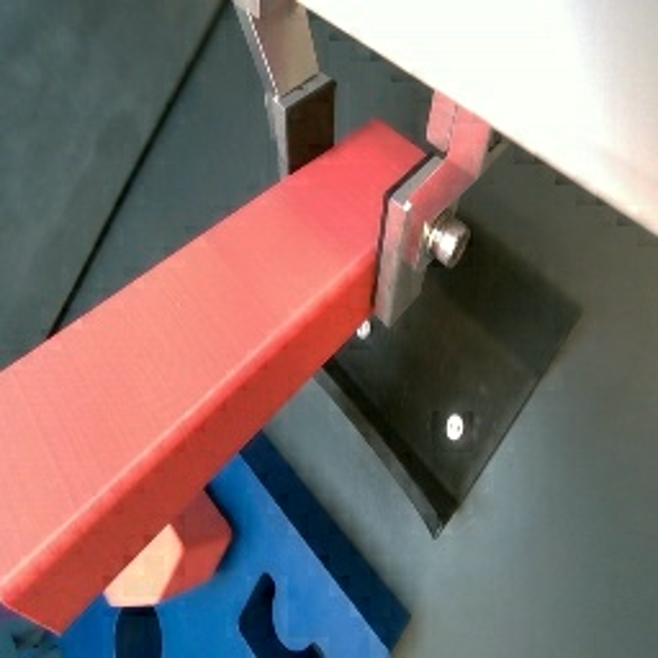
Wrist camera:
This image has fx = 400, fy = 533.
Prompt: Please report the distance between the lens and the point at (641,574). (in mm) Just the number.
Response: 201

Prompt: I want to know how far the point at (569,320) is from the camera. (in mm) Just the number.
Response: 200

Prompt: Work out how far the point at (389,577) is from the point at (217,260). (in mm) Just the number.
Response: 197

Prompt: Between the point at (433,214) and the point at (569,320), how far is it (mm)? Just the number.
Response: 124

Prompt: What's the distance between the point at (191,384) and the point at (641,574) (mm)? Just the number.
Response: 233

